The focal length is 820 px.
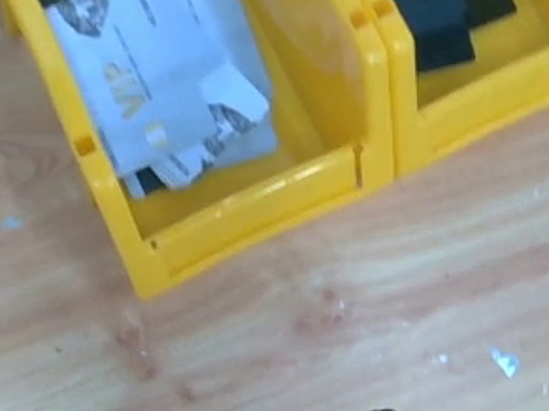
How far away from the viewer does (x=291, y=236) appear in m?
0.38

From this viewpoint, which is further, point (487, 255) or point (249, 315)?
point (487, 255)

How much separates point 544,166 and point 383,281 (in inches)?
3.68

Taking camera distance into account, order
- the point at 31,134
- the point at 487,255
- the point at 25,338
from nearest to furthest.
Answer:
the point at 25,338 → the point at 31,134 → the point at 487,255

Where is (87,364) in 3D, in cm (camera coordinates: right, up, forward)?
(-8.3, -7.0, 34.8)

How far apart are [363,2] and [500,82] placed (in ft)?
0.25

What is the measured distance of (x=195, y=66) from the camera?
37.4 centimetres

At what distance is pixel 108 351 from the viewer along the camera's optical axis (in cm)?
35.1

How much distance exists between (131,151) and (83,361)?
0.10 m

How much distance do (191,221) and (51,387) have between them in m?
0.10

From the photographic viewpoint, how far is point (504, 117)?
373 millimetres

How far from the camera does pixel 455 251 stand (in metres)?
0.39

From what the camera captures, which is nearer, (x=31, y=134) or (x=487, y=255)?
(x=31, y=134)

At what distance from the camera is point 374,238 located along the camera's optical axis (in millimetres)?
386

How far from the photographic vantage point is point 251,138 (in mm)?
378

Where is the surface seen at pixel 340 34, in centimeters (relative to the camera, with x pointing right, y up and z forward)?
(2.3, 6.4, 33.0)

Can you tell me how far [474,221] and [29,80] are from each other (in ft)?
0.70

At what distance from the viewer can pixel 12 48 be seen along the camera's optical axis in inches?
14.80

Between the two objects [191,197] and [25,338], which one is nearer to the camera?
[25,338]

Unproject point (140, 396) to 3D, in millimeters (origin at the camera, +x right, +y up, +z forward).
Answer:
(-59, -84, 349)

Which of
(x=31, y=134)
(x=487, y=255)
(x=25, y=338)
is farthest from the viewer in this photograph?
(x=487, y=255)

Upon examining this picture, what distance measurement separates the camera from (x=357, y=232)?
385mm

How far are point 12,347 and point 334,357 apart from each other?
14.4 centimetres
